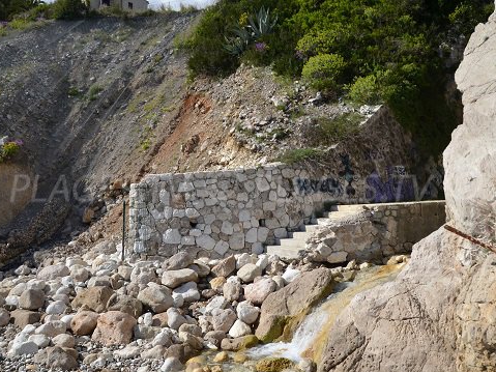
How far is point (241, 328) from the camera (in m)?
7.609
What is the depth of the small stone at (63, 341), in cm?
730.9
